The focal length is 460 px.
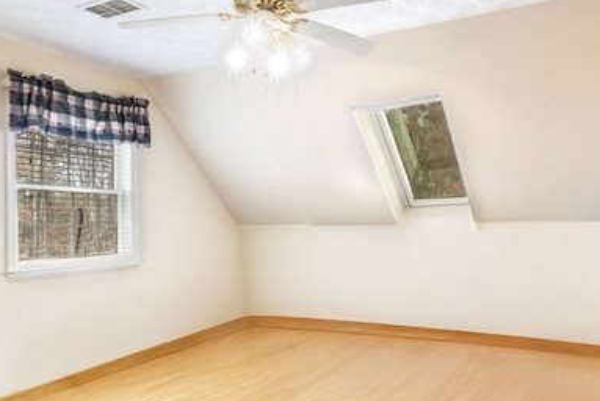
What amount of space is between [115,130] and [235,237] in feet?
6.19

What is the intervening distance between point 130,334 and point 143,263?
624 millimetres

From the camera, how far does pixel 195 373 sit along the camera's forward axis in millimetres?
3827

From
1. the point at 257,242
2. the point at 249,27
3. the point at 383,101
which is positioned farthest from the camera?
the point at 257,242

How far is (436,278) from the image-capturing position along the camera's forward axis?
4.34 meters

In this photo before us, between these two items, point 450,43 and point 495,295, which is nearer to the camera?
point 450,43

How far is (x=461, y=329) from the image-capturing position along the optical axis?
417 centimetres

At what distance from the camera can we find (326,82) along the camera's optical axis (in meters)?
3.76

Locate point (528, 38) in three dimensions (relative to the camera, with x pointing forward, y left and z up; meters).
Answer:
(2.79, -1.45, 1.02)

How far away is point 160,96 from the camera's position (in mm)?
4565

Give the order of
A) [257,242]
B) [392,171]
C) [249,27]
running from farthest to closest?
[257,242], [392,171], [249,27]

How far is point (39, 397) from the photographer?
350 centimetres

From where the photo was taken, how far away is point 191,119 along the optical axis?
182 inches

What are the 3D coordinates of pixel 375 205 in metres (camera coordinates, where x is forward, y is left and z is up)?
(4.54, -0.77, -0.06)

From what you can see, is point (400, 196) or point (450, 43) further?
point (400, 196)

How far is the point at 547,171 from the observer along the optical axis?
343 centimetres

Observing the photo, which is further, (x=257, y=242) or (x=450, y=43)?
(x=257, y=242)

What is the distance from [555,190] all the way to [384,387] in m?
2.08

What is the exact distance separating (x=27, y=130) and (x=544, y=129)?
3724 mm

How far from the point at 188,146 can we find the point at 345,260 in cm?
200

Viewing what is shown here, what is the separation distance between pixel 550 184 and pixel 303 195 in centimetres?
241

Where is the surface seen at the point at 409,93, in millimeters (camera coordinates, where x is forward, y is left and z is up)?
(3542, -865, 828)

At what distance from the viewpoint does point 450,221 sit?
4.26 m
